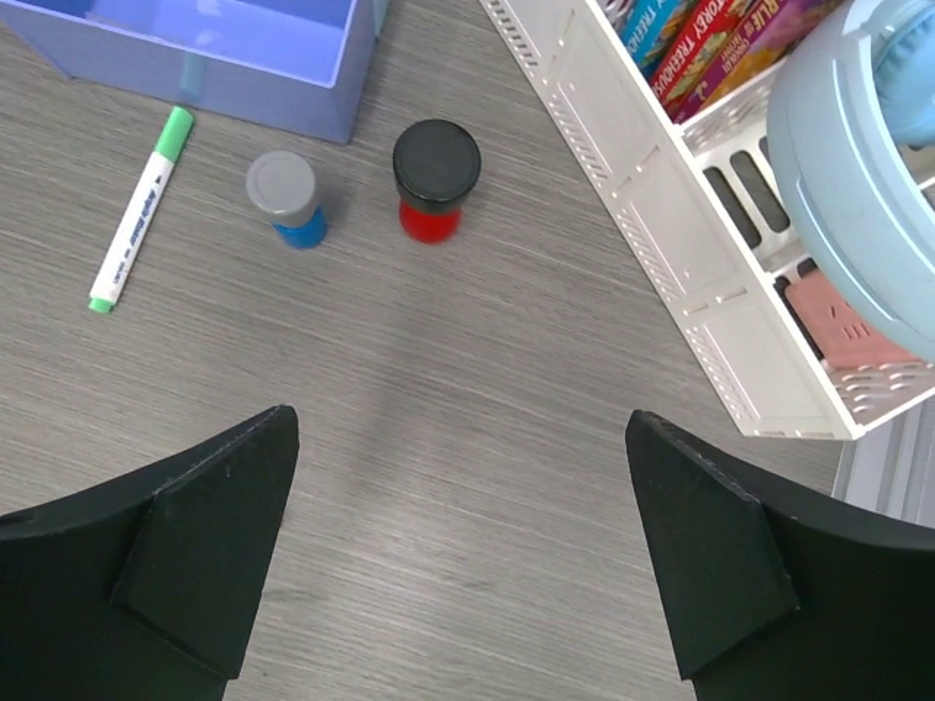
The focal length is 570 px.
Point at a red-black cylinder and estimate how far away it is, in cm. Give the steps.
Location: (436, 178)
Edge pixels: (396, 181), (476, 181)
Apparent size = 476 - 396 = 80 px
Real size ≈ 3.7 cm
Depth = focal length * real size / apparent size = 570 * 3.7 / 80 = 26.4 cm
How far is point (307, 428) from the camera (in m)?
0.317
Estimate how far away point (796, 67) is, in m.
0.231
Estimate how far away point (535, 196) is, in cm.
34.8
